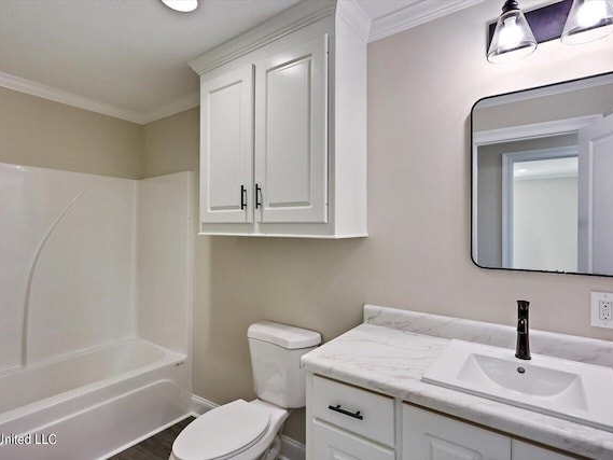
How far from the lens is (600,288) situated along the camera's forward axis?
3.83ft

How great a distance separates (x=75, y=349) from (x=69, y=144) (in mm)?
1553

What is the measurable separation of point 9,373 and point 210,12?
2540 millimetres

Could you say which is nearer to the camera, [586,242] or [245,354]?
[586,242]

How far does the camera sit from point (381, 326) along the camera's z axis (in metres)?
1.59

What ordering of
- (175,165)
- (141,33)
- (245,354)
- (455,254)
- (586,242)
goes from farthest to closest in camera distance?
(175,165) > (245,354) > (141,33) > (455,254) > (586,242)

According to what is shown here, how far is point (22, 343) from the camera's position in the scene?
2.28m

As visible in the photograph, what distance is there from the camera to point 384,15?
5.09 ft

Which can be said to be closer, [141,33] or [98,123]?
[141,33]

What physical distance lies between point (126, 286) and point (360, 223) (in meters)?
2.27

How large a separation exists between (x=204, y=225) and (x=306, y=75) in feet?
3.36

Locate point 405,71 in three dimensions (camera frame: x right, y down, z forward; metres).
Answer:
(0.46, -0.74, 1.56)

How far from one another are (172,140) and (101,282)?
129cm

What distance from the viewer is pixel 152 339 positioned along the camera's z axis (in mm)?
2778

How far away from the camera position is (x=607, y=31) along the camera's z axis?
1092 mm

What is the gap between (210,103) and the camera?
1900 mm

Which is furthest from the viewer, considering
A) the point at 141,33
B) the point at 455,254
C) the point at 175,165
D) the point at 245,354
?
the point at 175,165

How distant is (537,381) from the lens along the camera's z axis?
3.70 ft

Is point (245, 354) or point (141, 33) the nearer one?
point (141, 33)

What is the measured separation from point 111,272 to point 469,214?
8.92ft

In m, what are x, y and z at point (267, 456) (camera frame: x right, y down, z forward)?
(-0.20, 1.18, 1.74)

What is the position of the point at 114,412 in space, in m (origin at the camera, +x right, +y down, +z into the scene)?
(-1.19, 1.13, 2.08)

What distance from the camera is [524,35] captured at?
45.3 inches
